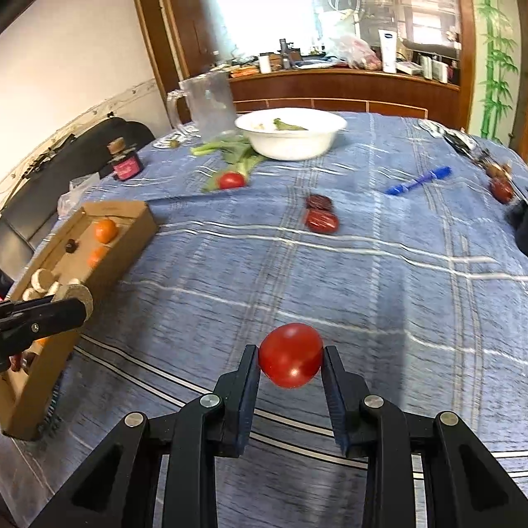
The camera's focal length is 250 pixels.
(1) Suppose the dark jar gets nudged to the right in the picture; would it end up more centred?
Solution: yes
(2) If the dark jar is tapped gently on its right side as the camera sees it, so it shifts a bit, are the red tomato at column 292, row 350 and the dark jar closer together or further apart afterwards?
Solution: further apart
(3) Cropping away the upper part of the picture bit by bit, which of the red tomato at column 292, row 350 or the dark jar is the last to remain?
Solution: the red tomato
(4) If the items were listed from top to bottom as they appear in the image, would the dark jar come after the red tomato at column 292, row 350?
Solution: no
